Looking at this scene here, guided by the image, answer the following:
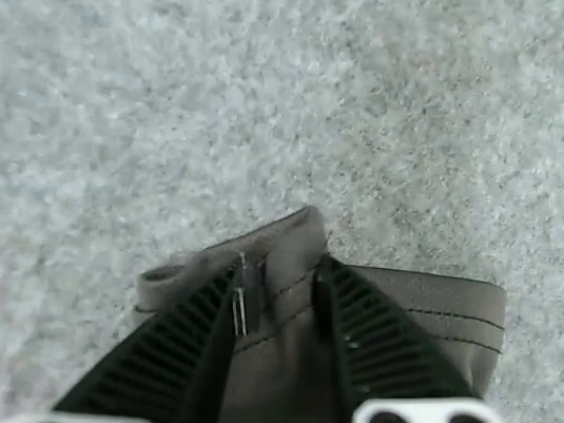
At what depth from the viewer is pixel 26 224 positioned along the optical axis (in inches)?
4.20

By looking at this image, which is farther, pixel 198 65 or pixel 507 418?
pixel 507 418

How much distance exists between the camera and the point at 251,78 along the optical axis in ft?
0.380

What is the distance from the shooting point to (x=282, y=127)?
0.121 m

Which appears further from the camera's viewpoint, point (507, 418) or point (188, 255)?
point (507, 418)

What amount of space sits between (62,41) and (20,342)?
0.069m

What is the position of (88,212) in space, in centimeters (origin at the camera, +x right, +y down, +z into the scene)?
(-4.5, 0.0, 11.0)

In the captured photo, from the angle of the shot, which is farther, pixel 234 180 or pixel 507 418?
pixel 507 418

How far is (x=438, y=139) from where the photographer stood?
0.452ft

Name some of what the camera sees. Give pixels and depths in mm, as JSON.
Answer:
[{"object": "olive shirt", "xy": [444, 302], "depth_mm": 134}]

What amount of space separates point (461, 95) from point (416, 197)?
32 millimetres

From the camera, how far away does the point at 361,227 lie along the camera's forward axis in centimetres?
13.5

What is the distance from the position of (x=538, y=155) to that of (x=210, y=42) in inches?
4.25

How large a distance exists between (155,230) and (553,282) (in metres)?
0.136

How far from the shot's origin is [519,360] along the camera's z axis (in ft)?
0.556

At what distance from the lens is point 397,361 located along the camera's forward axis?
0.092m

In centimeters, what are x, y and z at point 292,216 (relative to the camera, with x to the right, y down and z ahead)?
(0.3, 0.1, 12.7)

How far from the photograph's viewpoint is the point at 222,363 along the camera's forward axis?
4.28 inches
